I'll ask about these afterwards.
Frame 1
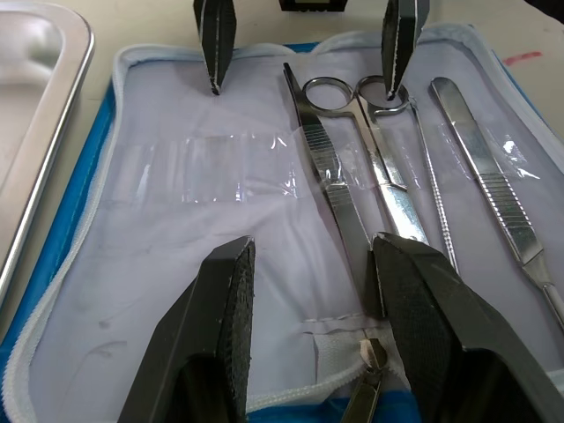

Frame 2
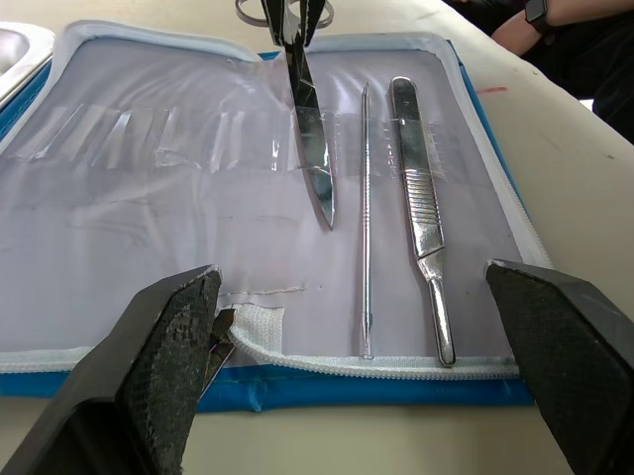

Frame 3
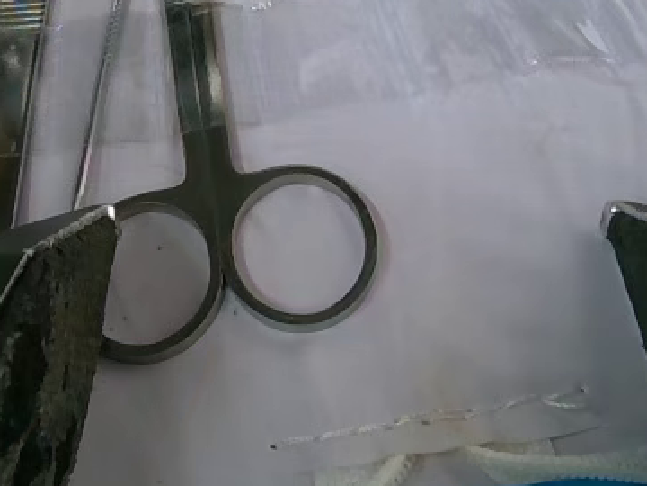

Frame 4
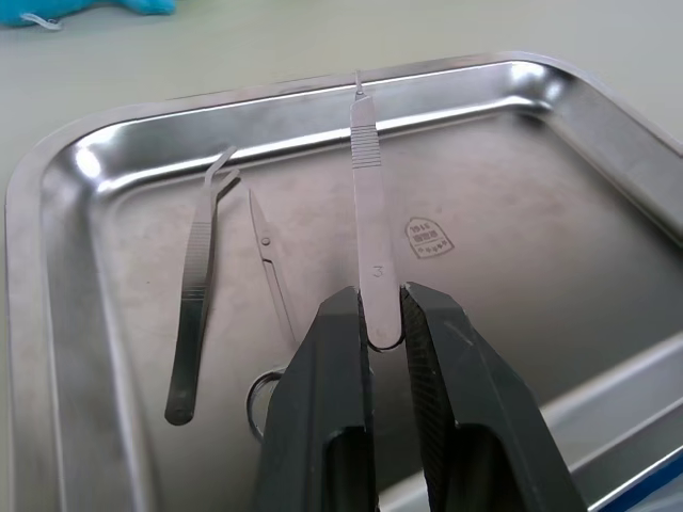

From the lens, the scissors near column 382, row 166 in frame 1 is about 13.7 cm away.
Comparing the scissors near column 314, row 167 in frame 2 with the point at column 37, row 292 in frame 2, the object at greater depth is the scissors near column 314, row 167 in frame 2.
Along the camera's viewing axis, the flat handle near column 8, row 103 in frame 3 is 12.7 cm out.
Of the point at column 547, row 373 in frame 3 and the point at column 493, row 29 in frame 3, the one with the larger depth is the point at column 493, row 29 in frame 3.
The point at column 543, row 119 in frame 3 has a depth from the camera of 12.2 cm.
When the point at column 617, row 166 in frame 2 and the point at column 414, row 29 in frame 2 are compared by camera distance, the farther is the point at column 414, row 29 in frame 2.
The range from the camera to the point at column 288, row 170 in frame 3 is 11.5 cm.
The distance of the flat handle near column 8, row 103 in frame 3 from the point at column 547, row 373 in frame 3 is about 10.3 cm.
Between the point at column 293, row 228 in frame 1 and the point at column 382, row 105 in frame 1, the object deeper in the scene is the point at column 382, row 105 in frame 1.
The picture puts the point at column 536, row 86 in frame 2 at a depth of 20.2 cm.
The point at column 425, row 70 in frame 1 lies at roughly 17.1 cm from the camera.
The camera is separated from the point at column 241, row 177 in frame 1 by 13.6 cm.
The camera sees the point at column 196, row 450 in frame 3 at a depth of 9.3 cm.
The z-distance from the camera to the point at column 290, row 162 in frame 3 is 11.9 cm.
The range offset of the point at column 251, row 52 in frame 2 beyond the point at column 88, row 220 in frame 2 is 6.9 cm.
